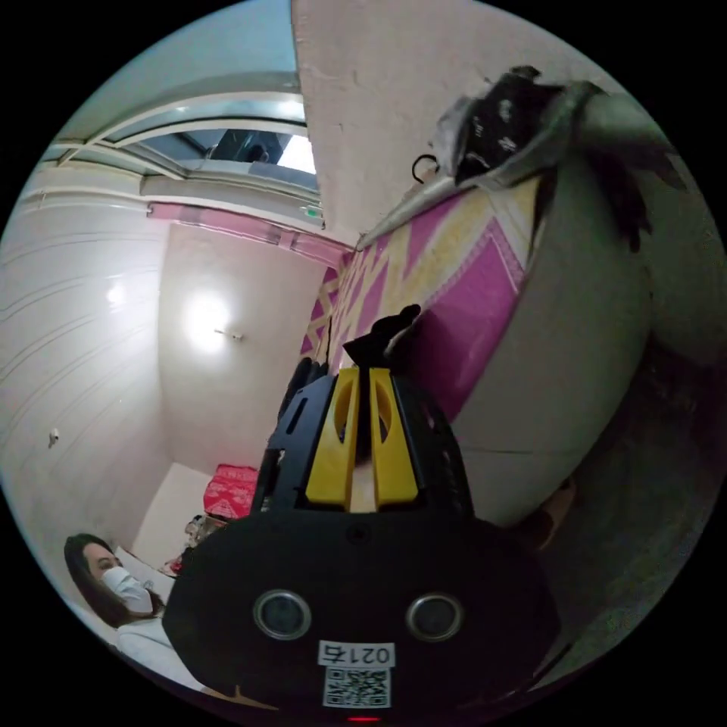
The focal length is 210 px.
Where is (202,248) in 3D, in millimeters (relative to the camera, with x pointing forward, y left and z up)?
(1699, 1748, 1293)

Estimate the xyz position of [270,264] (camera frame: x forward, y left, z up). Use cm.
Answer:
(190.1, 95.1, 105.3)

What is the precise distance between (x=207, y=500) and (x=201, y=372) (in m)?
1.975

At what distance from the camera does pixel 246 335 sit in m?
2.181

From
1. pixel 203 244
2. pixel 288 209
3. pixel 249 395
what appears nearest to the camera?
pixel 288 209

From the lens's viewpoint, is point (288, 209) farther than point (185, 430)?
No

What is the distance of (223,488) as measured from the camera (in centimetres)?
262.7

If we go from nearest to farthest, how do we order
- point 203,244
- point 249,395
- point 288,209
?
1. point 288,209
2. point 203,244
3. point 249,395

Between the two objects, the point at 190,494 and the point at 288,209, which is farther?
the point at 190,494

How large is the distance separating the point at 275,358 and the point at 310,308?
706 millimetres

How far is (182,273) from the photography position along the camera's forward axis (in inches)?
69.25

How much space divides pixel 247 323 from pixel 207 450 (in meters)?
2.315

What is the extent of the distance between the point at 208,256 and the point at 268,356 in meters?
1.327

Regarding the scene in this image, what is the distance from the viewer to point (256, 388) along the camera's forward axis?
2.466 m

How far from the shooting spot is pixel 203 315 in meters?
2.012

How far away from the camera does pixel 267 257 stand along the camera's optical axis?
6.118 ft

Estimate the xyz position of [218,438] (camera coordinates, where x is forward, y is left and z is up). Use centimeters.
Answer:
(272.3, 222.9, -104.7)

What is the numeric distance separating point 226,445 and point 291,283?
260.2 centimetres

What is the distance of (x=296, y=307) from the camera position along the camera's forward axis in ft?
6.980

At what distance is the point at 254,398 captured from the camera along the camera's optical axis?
2.519 metres

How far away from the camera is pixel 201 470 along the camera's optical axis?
297.0cm

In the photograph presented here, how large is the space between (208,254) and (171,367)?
5.218ft

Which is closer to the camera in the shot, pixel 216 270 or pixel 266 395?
pixel 216 270
